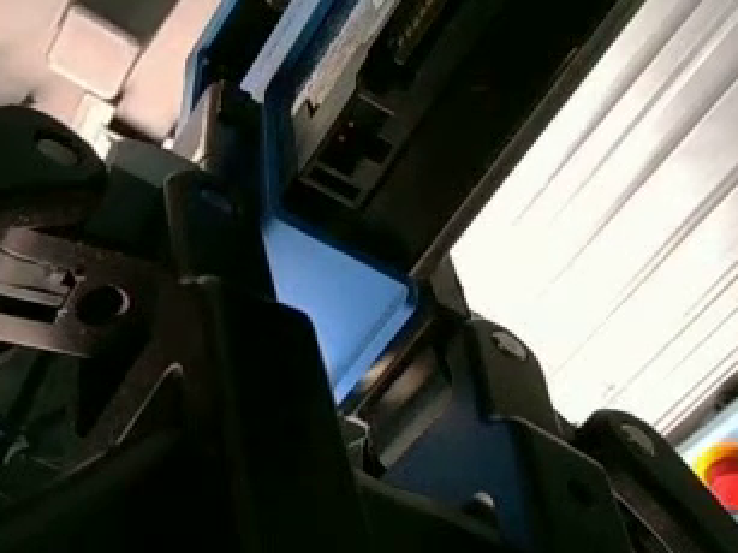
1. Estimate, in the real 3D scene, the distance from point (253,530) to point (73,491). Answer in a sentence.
I get 16 mm.
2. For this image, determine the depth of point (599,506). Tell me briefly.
100 mm, roughly.
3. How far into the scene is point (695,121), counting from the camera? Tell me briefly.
Depth: 502 mm.
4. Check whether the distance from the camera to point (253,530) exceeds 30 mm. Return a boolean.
true
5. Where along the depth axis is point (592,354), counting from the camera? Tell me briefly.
Approximately 576 mm.
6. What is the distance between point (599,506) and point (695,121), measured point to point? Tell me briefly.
Best guess: 437 mm.
